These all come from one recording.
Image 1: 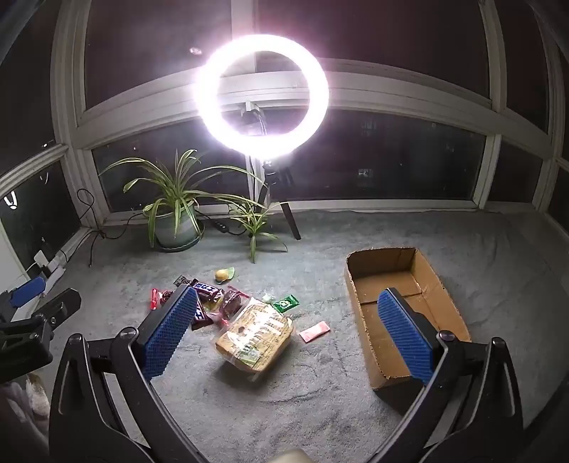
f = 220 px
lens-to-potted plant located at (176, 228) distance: 44.4 centimetres
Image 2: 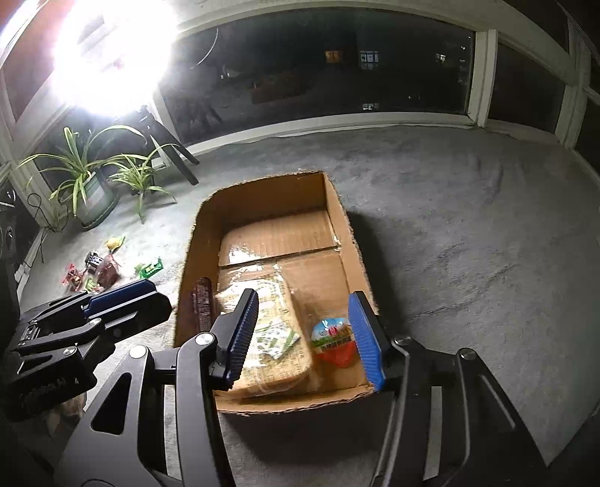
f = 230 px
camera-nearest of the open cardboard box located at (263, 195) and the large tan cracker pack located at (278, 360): the large tan cracker pack
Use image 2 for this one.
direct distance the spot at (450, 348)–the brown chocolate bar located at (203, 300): 25.4 centimetres
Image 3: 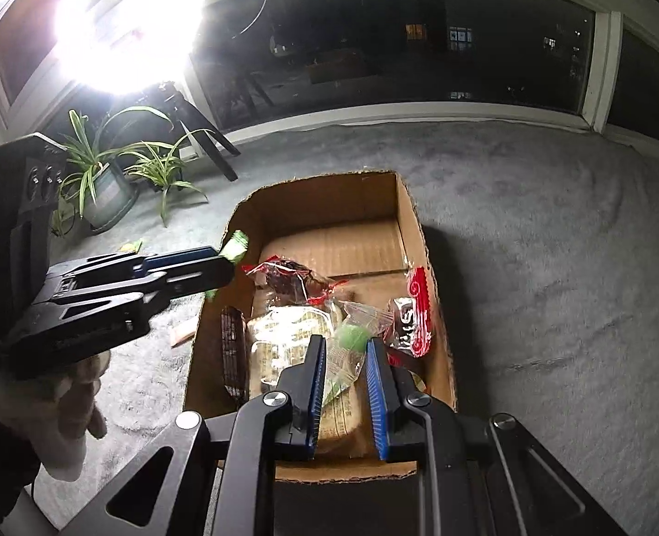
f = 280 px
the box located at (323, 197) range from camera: 29.8 centimetres
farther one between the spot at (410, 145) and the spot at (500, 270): the spot at (410, 145)
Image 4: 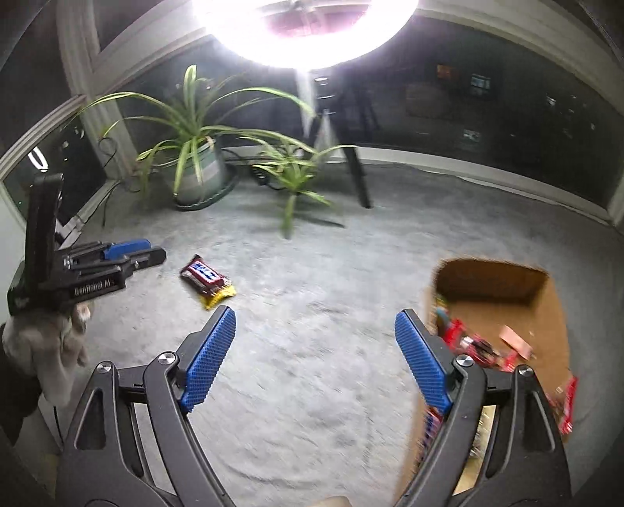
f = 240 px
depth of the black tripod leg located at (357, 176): 34.5 centimetres
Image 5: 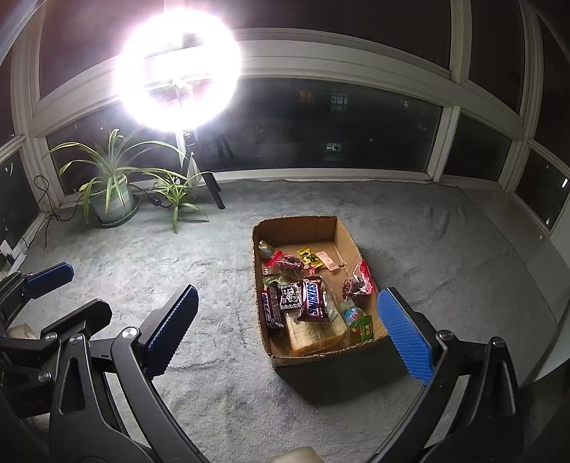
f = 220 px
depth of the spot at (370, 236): 47.9 centimetres
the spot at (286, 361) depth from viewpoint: 23.1 centimetres
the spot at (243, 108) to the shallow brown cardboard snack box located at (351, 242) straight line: 46.3 centimetres
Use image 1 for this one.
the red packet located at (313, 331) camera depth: 33.7 centimetres
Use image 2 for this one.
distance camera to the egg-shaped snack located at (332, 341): 18.5 centimetres
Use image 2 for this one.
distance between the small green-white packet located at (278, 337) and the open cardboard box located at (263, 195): 19.4 centimetres
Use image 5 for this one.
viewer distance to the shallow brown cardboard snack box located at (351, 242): 37.6 centimetres
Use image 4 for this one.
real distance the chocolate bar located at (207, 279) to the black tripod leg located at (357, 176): 25.8 centimetres
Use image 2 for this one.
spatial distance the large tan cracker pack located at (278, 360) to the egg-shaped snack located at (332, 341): 5.0 centimetres
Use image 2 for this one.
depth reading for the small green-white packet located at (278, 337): 18.5 centimetres
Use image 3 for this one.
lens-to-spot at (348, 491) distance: 16.0 centimetres
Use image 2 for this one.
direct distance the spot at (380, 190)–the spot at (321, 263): 16.7 centimetres
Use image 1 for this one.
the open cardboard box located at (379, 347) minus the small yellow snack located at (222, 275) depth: -15.3 centimetres
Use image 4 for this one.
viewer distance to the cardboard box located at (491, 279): 21.9 centimetres
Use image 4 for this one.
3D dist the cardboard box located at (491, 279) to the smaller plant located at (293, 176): 29.4 centimetres
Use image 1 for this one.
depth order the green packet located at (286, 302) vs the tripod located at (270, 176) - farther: the tripod
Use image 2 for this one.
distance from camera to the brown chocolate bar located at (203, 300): 20.0 centimetres
